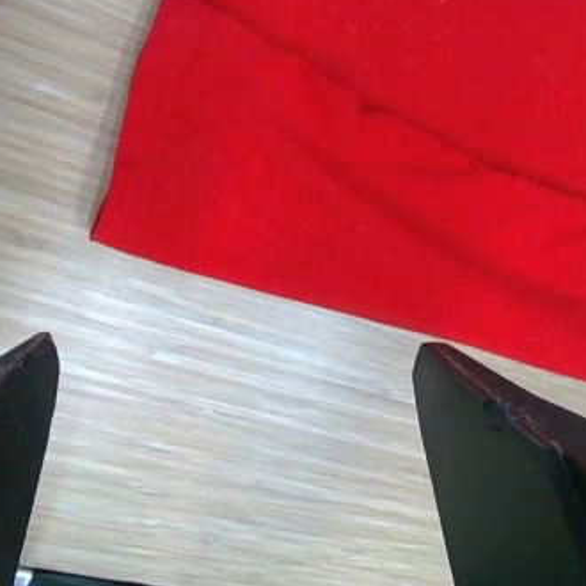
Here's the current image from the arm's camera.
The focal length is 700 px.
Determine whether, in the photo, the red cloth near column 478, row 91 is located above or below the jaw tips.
Above.
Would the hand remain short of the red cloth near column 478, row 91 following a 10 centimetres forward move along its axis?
Yes.
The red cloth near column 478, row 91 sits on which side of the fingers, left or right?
right
